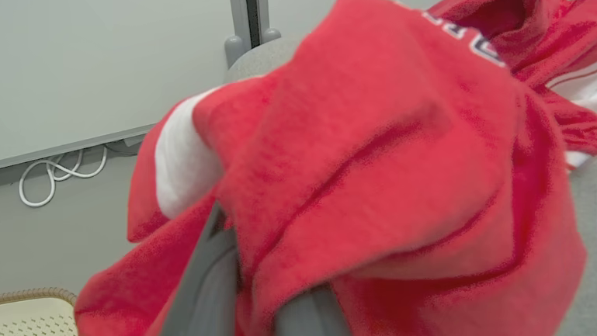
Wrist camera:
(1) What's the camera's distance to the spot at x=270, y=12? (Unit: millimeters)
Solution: About 747 mm
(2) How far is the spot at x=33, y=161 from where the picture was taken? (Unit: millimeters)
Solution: About 840 mm
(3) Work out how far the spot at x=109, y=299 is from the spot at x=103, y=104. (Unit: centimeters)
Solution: About 73.4 cm
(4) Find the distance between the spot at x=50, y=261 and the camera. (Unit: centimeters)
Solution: About 64.3 cm
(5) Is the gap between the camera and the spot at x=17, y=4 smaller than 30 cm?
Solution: No
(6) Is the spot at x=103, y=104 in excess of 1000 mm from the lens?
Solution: No
